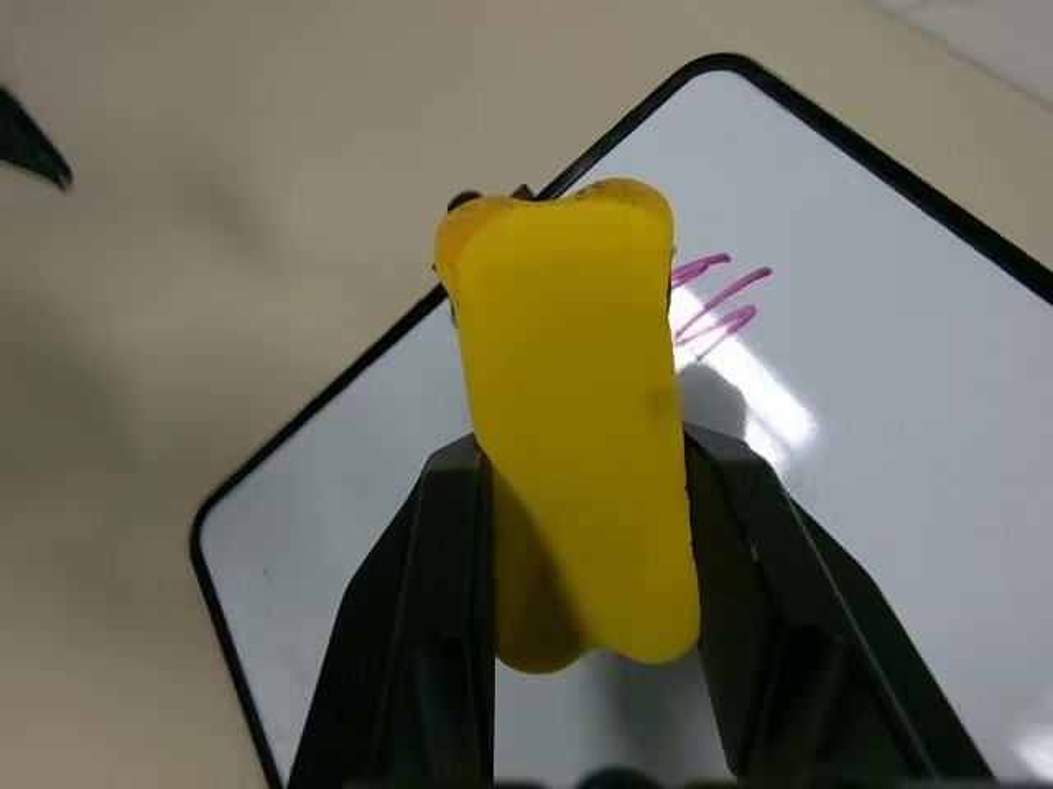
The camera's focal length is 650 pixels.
(1) To get the drawings out of the picture by the shortest sideways route, do I slide it right or left?
Solution: Right.
(2) Taking min over x of the image's centre point and the drawings, which would be picked, the centre or the object?
Solution: The centre.
(3) Pulled directly away from the camera, would the close-up eraser lead the way ahead of the drawings?
Solution: No.
